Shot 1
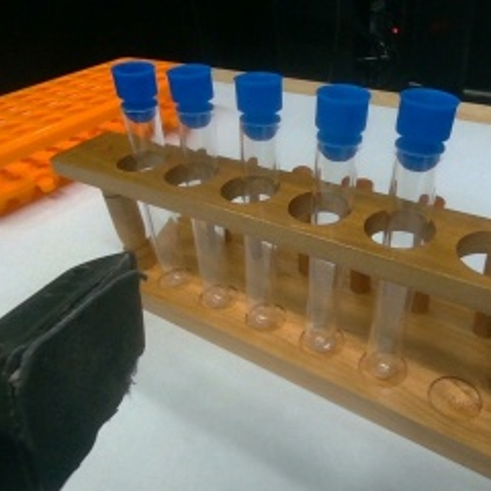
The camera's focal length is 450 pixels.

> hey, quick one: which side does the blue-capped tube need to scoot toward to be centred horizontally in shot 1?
left
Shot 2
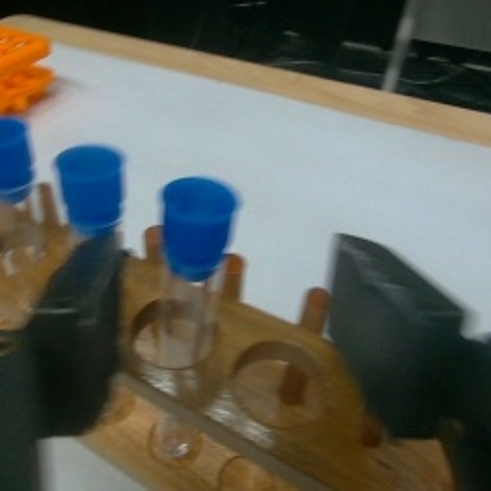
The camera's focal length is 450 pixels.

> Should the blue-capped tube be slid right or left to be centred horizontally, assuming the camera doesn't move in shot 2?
right
